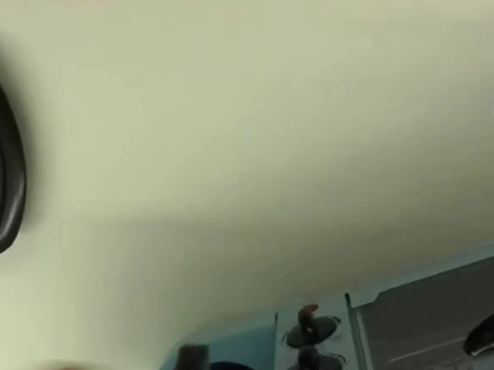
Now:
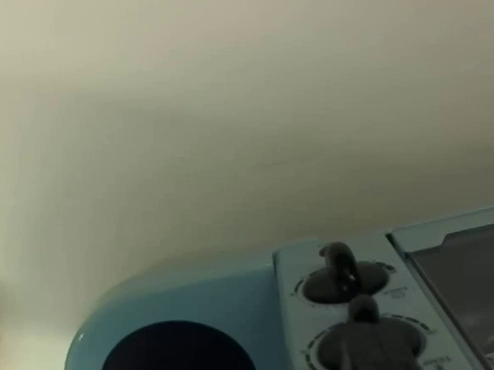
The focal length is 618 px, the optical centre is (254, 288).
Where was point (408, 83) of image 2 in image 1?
[344, 205]
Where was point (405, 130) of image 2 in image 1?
[349, 234]
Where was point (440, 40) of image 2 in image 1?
[359, 177]
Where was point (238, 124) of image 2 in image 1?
[240, 248]
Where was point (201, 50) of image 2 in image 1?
[208, 209]
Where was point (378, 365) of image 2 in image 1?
on the gripper
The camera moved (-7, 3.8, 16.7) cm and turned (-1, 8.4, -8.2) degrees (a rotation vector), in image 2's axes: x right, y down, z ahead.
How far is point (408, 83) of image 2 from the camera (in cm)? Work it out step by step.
In image 1: (344, 205)
Lens distortion: small
Without the rotation = (344, 205) rotated by (1, -8.4, 8.2) degrees = (265, 202)
Parallax in x = 265 - 408 = -143 px
Pixels from centre = 265 - 254 = 11 px
Depth = (focal length × move right - pixels from centre × move ahead) / parallax = (618 × (-7) - 11 × 16.7) / (-143) = (-4326 - 183.7) / (-143) = -4509.7 / (-143) = 31.5 cm
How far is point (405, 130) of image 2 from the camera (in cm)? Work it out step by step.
In image 1: (349, 234)
Lens distortion: small
Without the rotation = (349, 234) rotated by (1, -8.4, 8.2) degrees = (265, 231)
Parallax in x = 265 - 405 = -140 px
Pixels from centre = 265 - 254 = 11 px
Depth = (focal length × move right - pixels from centre × move ahead) / parallax = (618 × (-7) - 11 × 16.7) / (-140) = (-4326 - 183.7) / (-140) = -4509.7 / (-140) = 32.2 cm
